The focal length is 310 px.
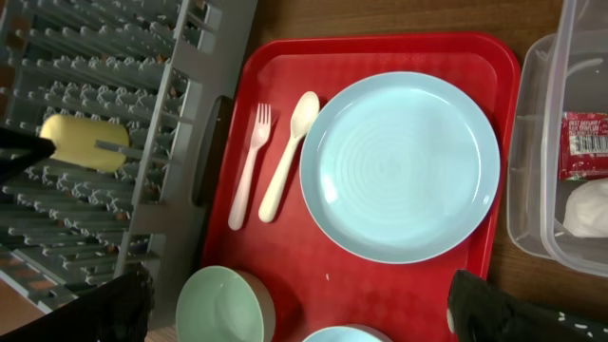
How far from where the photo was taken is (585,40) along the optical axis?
24.8 centimetres

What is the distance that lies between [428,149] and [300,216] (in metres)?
0.151

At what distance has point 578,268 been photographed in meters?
0.166

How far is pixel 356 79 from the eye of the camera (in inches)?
13.44

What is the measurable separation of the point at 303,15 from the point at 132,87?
0.286 metres

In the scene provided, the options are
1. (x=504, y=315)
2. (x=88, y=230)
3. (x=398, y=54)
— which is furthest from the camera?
(x=88, y=230)

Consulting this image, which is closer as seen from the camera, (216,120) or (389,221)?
(389,221)

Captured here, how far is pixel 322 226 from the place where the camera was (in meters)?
0.315

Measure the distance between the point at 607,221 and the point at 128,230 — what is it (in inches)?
16.14

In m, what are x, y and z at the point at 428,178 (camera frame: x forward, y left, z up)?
(0.288, -0.120, -0.008)

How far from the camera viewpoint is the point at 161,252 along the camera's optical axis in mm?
363

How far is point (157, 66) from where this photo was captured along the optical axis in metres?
0.381

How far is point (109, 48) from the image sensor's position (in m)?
0.450

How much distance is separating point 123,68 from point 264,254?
0.979 ft

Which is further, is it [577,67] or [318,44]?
[318,44]

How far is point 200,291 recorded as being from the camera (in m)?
0.353

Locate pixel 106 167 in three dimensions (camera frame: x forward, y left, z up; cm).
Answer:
(44.2, 28.1, 0.3)

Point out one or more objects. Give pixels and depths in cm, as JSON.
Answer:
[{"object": "plate", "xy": [399, 166], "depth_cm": 30.1}, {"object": "red tray", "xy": [275, 57], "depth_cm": 39.4}]
